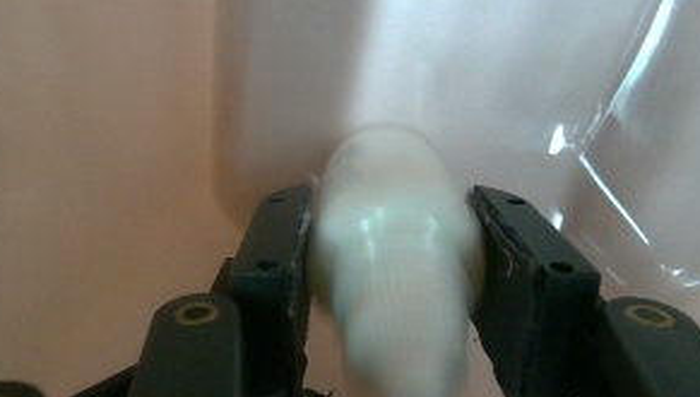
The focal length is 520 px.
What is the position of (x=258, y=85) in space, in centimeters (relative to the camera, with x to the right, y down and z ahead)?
(-2.2, -2.7, 12.5)

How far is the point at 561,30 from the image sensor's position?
11.5 centimetres

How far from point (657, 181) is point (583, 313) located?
72mm

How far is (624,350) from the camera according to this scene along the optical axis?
0.063 m

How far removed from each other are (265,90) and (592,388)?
92mm

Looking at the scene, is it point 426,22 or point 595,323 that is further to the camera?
point 426,22

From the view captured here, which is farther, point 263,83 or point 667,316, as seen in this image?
point 263,83

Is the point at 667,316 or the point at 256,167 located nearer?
the point at 667,316

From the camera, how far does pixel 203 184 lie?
5.40 inches

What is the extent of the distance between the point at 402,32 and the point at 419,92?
1.4cm

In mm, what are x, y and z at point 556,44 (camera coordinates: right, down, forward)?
(46, -34, 117)

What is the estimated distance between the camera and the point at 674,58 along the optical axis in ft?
0.380

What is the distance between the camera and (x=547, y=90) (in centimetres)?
12.1

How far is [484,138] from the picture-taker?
12.7cm

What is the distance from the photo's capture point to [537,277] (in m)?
0.075

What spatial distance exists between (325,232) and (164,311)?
0.092 feet

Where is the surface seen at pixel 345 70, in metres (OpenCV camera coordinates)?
(-0.001, -0.030, 0.123)

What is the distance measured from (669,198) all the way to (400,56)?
0.076m

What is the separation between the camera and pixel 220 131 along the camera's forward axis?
5.17 inches

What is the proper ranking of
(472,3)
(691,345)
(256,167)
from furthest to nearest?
(256,167) → (472,3) → (691,345)

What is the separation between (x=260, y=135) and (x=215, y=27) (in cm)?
2.8

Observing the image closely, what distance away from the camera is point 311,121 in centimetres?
12.5

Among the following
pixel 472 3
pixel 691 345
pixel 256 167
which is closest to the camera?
pixel 691 345
